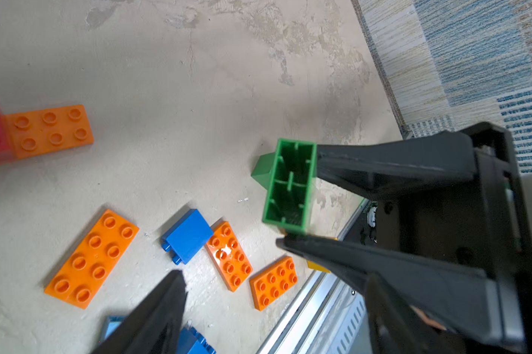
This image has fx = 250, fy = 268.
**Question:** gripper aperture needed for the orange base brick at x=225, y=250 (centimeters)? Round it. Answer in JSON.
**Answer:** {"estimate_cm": 3}

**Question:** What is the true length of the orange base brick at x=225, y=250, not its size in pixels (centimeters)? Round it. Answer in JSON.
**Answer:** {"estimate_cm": 6}

